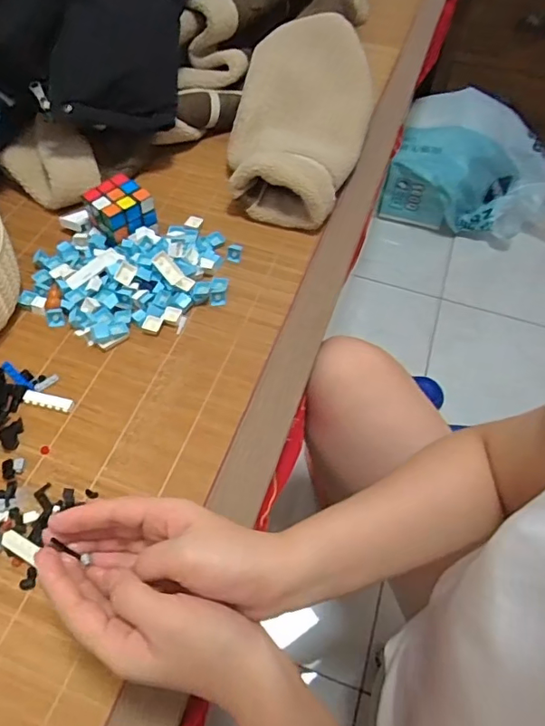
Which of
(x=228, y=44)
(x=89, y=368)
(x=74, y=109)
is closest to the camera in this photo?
(x=89, y=368)

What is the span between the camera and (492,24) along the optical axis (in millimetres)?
1227

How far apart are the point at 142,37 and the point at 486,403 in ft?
3.09

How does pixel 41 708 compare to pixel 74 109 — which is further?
pixel 74 109

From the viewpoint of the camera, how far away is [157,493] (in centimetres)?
46.1

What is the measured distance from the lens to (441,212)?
1312mm

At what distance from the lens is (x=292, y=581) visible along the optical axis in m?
0.33

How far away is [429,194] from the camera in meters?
1.23

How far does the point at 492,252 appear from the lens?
135.1cm

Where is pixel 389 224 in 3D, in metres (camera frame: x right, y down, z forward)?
(0.306, -0.363, 1.343)

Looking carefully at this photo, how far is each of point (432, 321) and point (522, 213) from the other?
0.45 metres

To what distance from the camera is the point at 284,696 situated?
308 millimetres

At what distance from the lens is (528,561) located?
0.936 feet

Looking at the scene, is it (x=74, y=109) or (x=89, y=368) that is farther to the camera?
(x=74, y=109)

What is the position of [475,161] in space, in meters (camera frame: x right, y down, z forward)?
(0.512, -0.508, 1.293)

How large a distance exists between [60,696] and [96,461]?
17.7 cm

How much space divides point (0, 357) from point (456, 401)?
91.5cm

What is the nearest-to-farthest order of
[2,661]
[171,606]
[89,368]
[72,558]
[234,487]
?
[171,606], [72,558], [2,661], [234,487], [89,368]

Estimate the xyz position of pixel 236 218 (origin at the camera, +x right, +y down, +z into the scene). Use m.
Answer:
(-0.046, -0.187, 0.665)

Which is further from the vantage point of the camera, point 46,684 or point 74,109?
point 74,109

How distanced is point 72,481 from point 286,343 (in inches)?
9.76

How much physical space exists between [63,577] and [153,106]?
0.59m

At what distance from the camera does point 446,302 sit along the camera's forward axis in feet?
4.03
